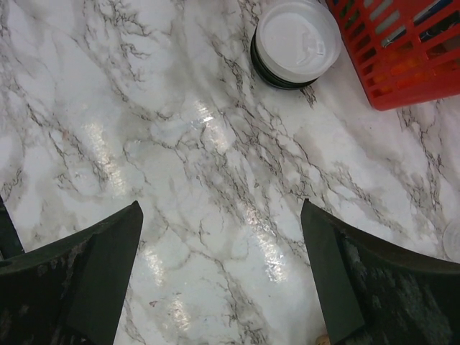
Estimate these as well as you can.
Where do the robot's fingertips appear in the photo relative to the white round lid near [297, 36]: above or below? Below
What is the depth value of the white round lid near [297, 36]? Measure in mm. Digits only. 309
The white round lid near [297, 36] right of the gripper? Yes
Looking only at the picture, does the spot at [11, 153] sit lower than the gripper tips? No
